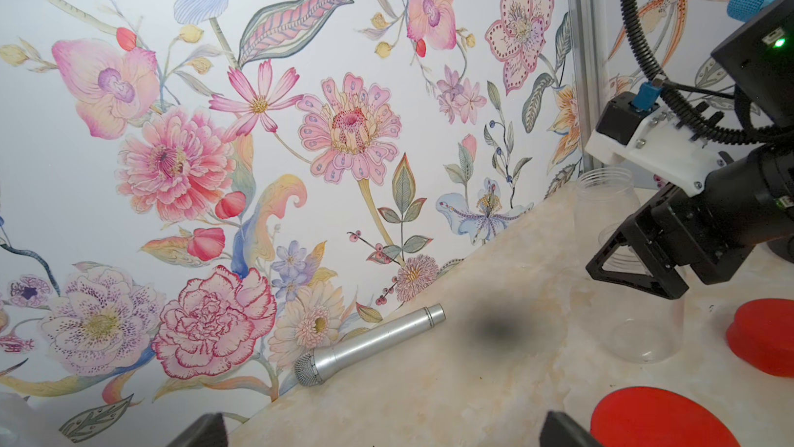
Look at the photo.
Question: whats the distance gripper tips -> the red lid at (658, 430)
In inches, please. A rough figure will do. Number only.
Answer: 7

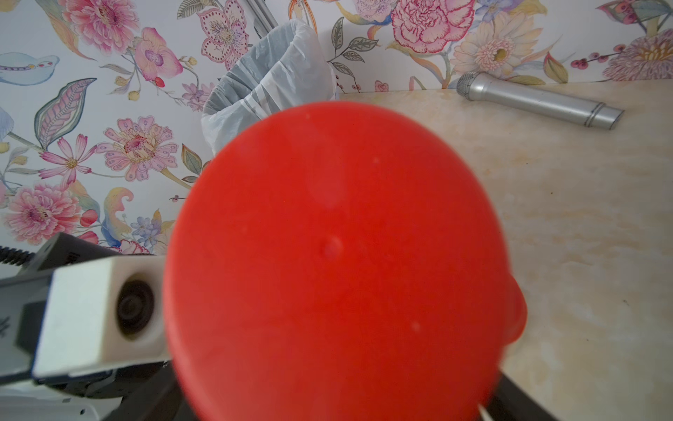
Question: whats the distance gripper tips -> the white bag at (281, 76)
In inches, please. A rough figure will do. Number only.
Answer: 13

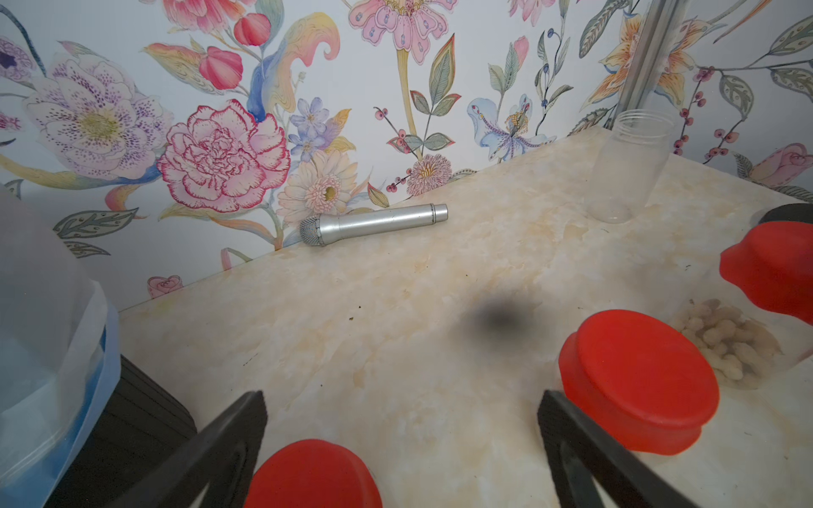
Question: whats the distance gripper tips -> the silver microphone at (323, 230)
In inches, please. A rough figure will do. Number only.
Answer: 14

